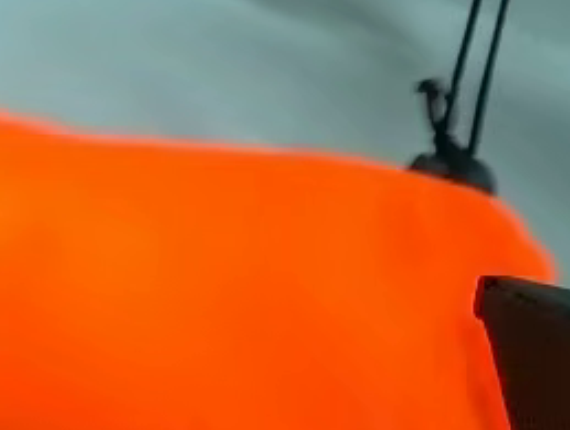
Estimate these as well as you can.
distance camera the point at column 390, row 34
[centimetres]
30.9 cm
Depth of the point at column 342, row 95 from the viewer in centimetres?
27.5 cm
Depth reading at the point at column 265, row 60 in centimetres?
27.8 cm
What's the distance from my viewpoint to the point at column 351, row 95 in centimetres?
27.6 cm
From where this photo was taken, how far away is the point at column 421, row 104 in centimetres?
28.2 cm
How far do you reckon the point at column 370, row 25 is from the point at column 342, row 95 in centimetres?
4.6 cm
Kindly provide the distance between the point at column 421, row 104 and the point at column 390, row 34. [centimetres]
3.8 cm
